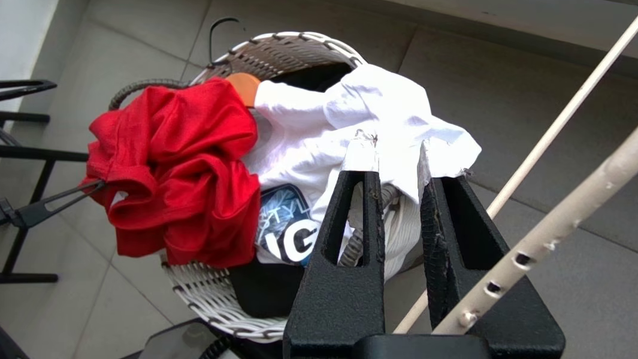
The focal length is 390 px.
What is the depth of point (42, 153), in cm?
102.3
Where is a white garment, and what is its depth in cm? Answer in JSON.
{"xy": [375, 103], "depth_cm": 33.0}
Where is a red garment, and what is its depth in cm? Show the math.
Position in the image: (173, 143)
Edge pixels: (167, 88), (175, 264)
Size in pixels = sqrt((175 - 167)**2 + (264 - 88)**2) = 176 px
Physical size ~ 19.5 cm
Distance = focal length * physical size / size in pixels = 390 * 19.5 / 176 = 43.2 cm
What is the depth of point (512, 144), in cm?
64.4
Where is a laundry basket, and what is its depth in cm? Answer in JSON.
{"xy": [284, 52], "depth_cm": 47.8}
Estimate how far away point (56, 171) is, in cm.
126.6
